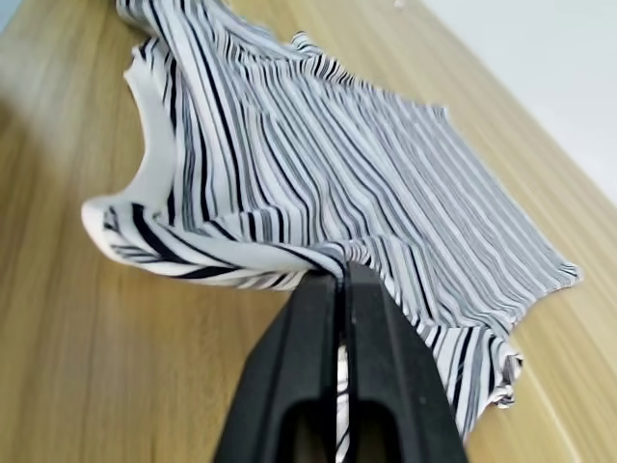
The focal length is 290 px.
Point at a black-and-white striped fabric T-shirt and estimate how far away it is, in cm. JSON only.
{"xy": [285, 168], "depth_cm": 25.6}
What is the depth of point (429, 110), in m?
0.437
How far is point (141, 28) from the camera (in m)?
0.275
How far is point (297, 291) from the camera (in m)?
0.075
